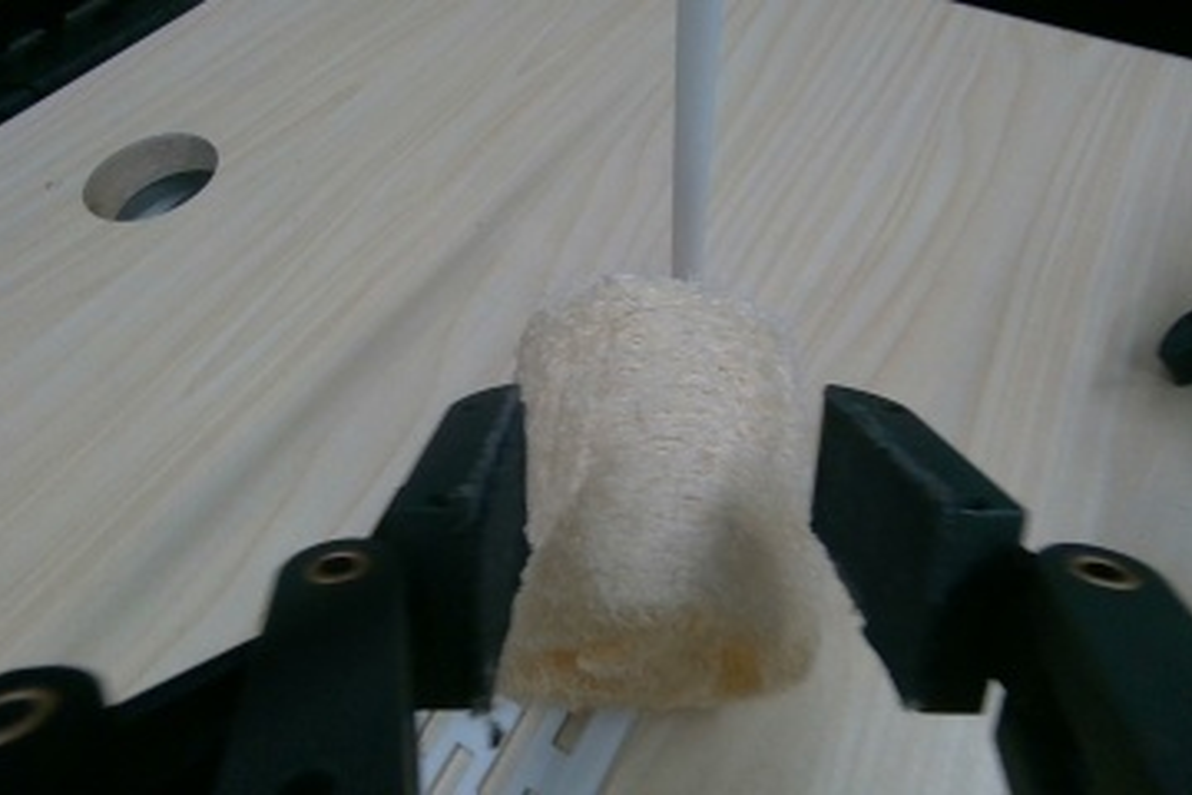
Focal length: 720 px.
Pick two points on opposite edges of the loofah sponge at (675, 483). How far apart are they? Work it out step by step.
Physical size ~ 7.9 cm
Edges: (661, 706), (688, 286)
Apparent size = sqrt((688 - 661)**2 + (706 - 286)**2) = 421 px
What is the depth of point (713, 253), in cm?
24.0
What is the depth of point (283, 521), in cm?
19.0
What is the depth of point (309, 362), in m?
0.22
